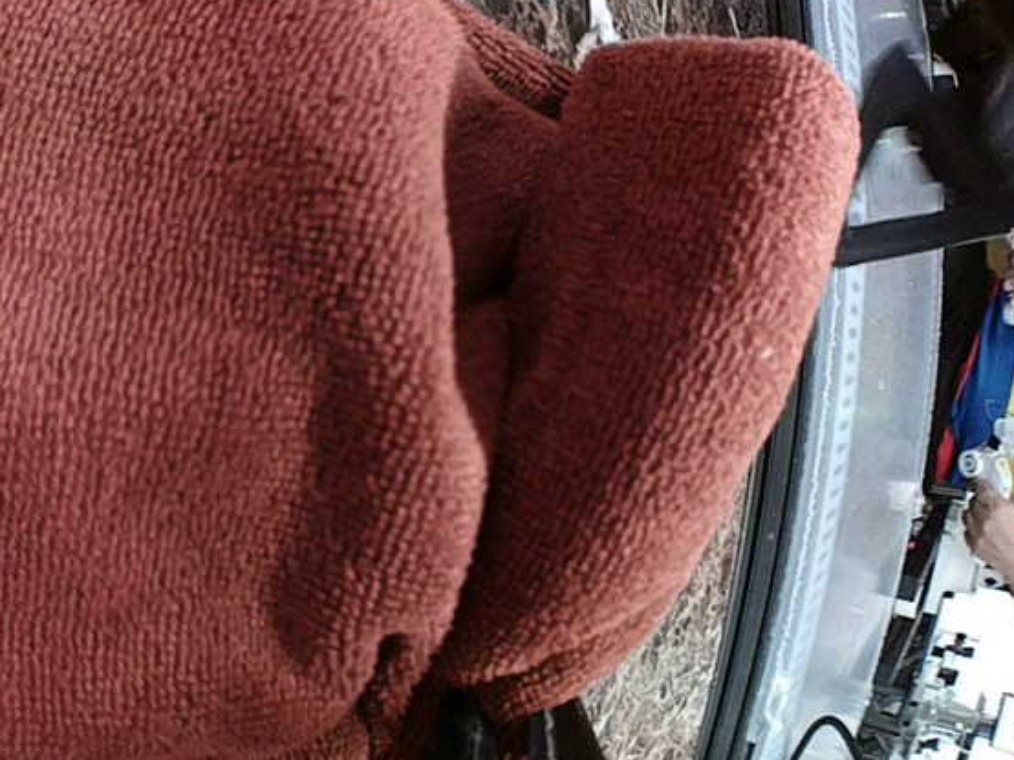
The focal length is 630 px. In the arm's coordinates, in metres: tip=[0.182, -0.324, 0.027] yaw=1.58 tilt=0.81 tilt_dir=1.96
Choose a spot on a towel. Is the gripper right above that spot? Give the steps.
Towel: at (293, 339)
Spot straight below the gripper: (498, 682)
Error right in the image ≈ -0.029 m
Error up in the image ≈ 0.060 m
Image right, in the arm's axes = (cos(yaw), sin(yaw)) = (cos(1.58), sin(1.58)) = (-0.009, 1.000)
Image up, in the arm's axes = (-sin(yaw), cos(yaw)) = (-1.000, -0.009)
Move = error right * image right + error up * image up = -0.029 * (-0.009, 1.000) + 0.060 * (-1.000, -0.009) = (-0.060, -0.030) m
New position = tip + move = (0.182, -0.324) + (-0.060, -0.030) = (0.122, -0.354) m
Length of the move = sqrt((-0.060)^2 + (-0.030)^2) = 0.067 m
Lined up (within 0.02 m)? 0.067 >= 0.02, so no
